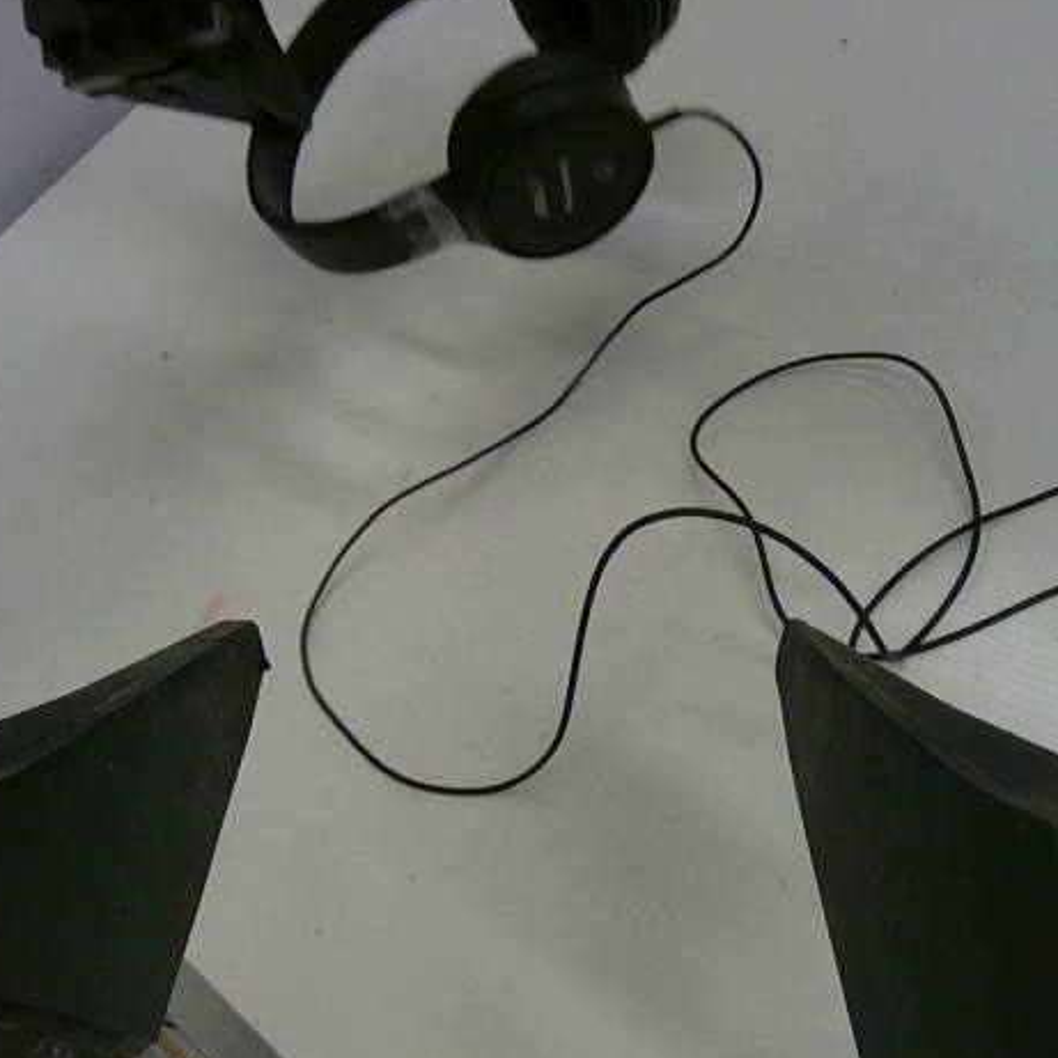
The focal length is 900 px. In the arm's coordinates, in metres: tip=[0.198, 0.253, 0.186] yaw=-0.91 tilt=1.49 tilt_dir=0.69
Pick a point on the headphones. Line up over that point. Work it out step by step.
Headphones: pixel (549, 145)
Going straight down, the gripper lands at: (696, 889)
Error right in the picture ~ -0.006 m
Error up in the picture ~ 0.202 m
Picture right, in the arm's axes = (cos(yaw), sin(yaw)) = (cos(-0.91), sin(-0.91)) = (0.614, -0.790)
Picture up, in the arm's axes = (-sin(yaw), cos(yaw)) = (0.790, 0.614)
Move = error right * picture right + error up * picture up = -0.006 * (0.614, -0.790) + 0.202 * (0.790, 0.614) = (0.156, 0.129) m
Target = tip + move = (0.198, 0.253) + (0.156, 0.129) = (0.354, 0.382) m
Distance to move = sqrt(0.156**2 + 0.129**2) = 0.202 m
Lined up already (within 0.02 m)? 0.202 >= 0.02, so no
